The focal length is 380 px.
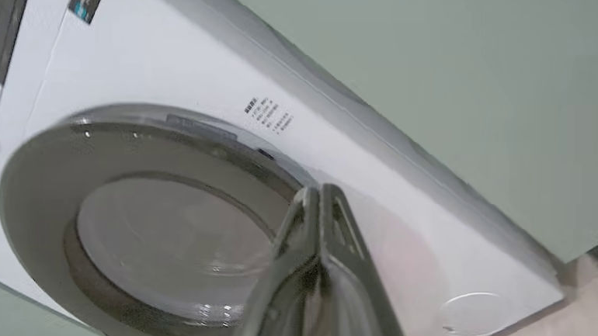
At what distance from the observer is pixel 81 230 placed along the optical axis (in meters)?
0.59

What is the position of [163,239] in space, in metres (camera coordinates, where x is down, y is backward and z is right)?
(0.107, -0.587, -0.201)

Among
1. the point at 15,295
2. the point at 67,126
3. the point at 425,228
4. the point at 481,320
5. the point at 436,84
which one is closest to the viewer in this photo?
the point at 436,84

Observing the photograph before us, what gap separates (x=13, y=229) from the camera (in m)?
0.55

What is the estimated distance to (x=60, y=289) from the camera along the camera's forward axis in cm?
60.7

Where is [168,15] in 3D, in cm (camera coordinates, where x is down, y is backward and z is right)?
(-14.5, -35.8, -12.5)

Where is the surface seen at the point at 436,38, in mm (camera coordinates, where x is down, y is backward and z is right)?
(-121, -345, 130)

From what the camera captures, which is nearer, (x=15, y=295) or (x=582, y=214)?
(x=582, y=214)

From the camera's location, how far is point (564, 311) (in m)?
0.54

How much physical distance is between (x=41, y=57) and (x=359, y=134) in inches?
13.72

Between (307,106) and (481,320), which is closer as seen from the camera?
(307,106)

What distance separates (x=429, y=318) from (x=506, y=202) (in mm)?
245

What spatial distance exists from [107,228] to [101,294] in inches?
4.76

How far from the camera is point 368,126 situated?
1.347 ft

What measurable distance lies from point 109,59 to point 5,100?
156 millimetres

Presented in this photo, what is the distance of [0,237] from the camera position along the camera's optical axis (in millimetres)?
590

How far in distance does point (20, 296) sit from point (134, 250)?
251mm

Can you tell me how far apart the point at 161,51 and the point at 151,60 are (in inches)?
0.65

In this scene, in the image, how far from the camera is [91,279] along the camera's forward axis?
0.62 metres

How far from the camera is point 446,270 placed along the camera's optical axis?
525mm

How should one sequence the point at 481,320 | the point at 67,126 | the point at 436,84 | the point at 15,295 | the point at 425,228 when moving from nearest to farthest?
the point at 436,84
the point at 67,126
the point at 425,228
the point at 481,320
the point at 15,295

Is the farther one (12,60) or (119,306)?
(119,306)

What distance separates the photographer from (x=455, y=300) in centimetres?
56.2
